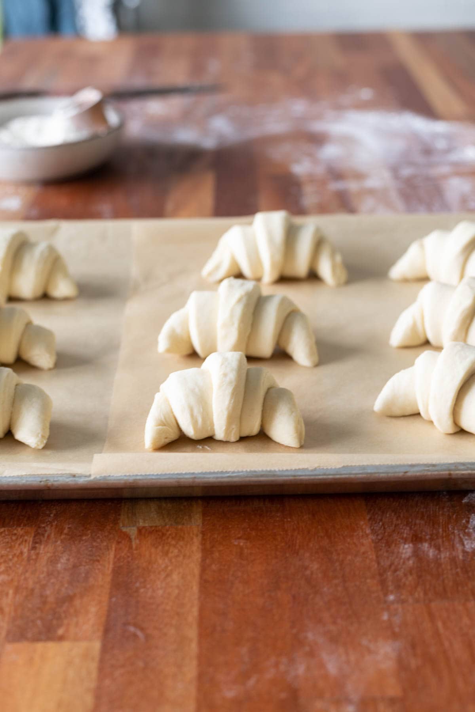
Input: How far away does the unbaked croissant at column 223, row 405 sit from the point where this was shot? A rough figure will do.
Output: 807 millimetres
